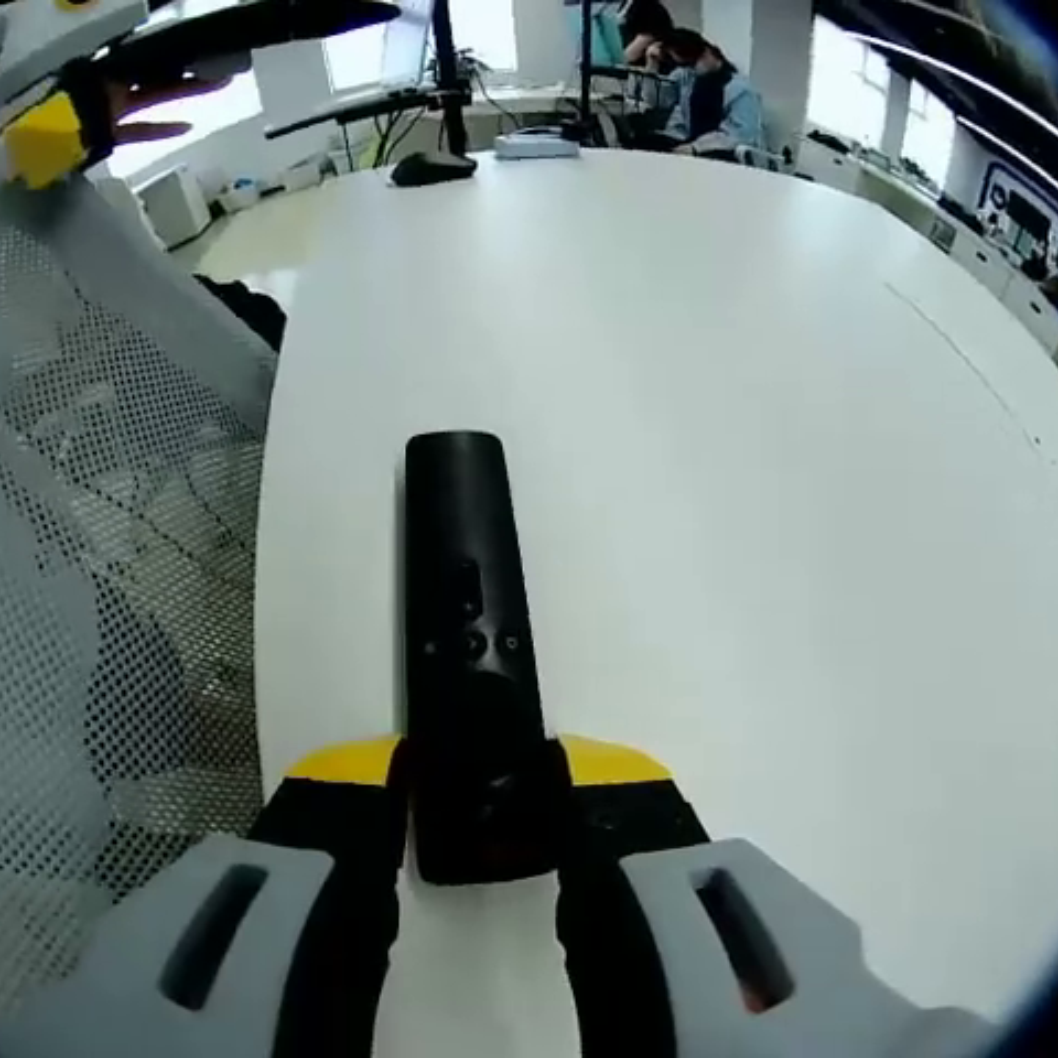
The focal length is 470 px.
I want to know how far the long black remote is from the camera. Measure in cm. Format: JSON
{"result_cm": 10.9}
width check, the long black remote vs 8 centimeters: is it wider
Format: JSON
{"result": false}
